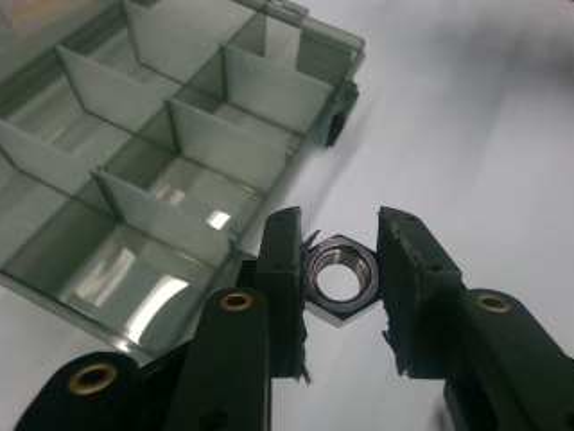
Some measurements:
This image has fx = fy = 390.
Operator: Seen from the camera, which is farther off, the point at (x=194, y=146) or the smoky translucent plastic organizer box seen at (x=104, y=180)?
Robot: point at (x=194, y=146)
